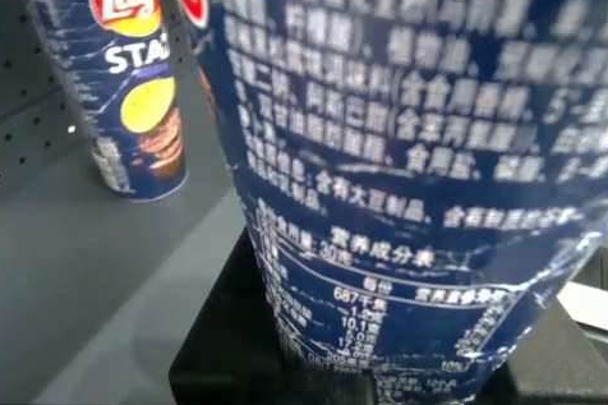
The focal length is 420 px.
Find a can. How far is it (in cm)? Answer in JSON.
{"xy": [93, 4], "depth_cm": 22.7}
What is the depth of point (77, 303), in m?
0.27
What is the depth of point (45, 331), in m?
0.26
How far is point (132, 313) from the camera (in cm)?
27.4
